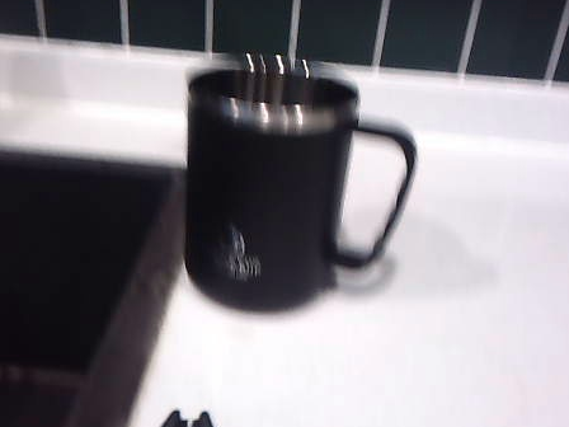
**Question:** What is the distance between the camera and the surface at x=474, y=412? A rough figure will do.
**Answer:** Roughly 26 cm

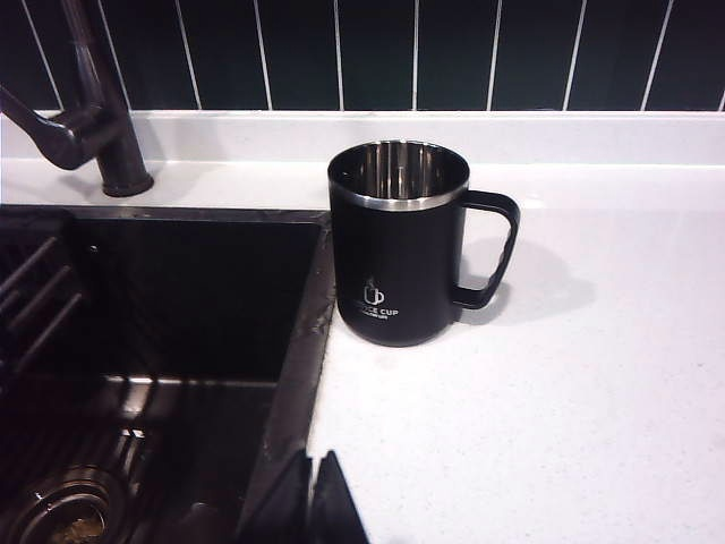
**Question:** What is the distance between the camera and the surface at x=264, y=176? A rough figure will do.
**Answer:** Roughly 55 cm

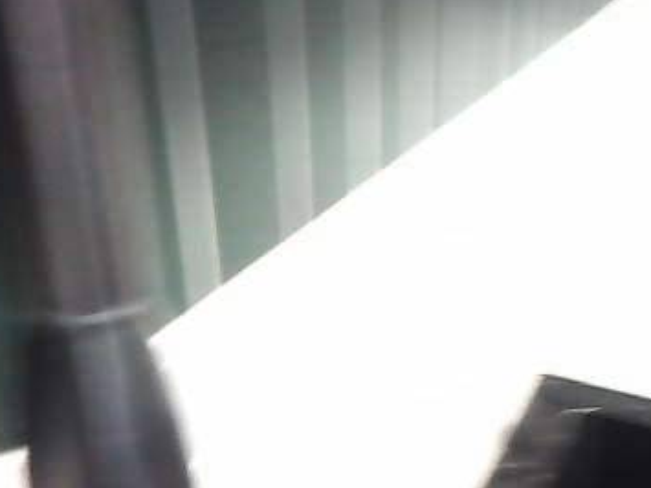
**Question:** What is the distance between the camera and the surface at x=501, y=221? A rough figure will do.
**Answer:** Roughly 58 cm

